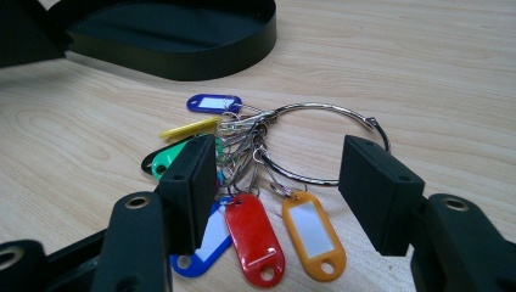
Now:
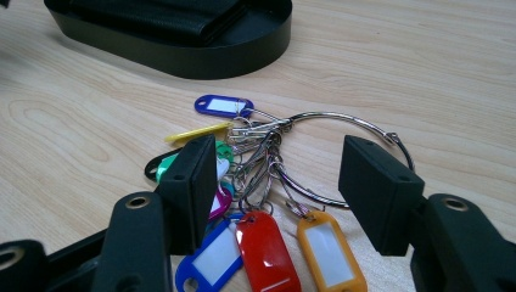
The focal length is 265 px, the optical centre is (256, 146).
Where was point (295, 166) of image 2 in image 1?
[280, 153]
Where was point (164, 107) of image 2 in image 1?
[159, 108]
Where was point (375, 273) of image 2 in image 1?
[354, 244]
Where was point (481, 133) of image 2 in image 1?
[457, 113]
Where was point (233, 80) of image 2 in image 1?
[222, 80]
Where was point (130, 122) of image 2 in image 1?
[128, 123]
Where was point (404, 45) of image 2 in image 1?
[386, 37]
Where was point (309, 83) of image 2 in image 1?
[294, 78]
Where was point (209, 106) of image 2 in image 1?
[201, 104]
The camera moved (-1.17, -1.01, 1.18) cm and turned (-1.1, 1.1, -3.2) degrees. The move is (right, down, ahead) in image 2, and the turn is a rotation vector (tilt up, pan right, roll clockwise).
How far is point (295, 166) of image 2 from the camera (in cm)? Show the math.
Same point in image 1: (280, 153)
Lens distortion: small
Without the rotation = (280, 153) rotated by (1.1, -1.1, 3.2) degrees = (275, 149)
Shift in x = 275 - 295 = -20 px
Pixels from centre = 275 - 256 = 19 px
Depth = (focal length * move right - pixels from centre * move ahead) / shift = (265 * (-1.17) - 19 * 1.18) / (-20) = (-310.05 - 22.42) / (-20) = -332.47 / (-20) = 16.6 cm
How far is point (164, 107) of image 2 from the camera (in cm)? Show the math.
Same point in image 1: (159, 108)
Lens distortion: small
Without the rotation = (159, 108) rotated by (1.1, -1.1, 3.2) degrees = (155, 97)
Shift in y = 97 - 107 = -10 px
Pixels from centre = 97 - 146 = -49 px
Depth = (focal length * move down - pixels from centre * move ahead) / shift = (265 * (-1.01) - (-49) * 1.18) / (-10) = (-267.65 - (-57.82)) / (-10) = -209.83 / (-10) = 21.0 cm
